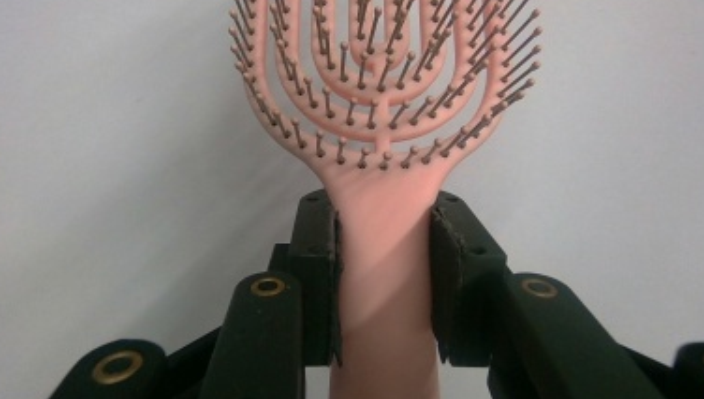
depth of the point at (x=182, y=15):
18.6 centimeters
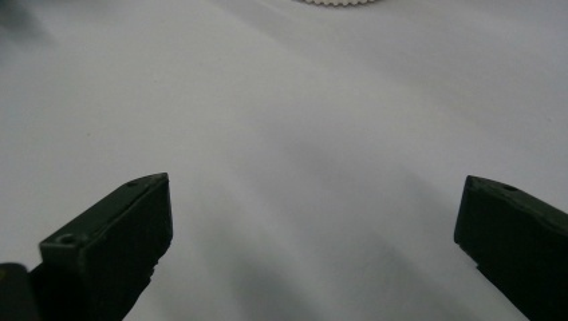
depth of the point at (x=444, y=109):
15.7 centimeters
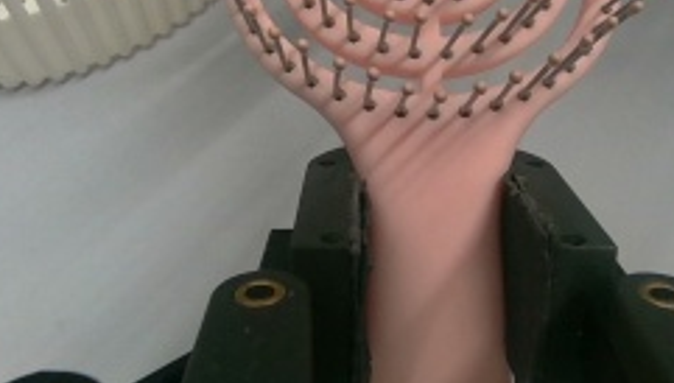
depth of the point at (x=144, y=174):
18.7 centimeters
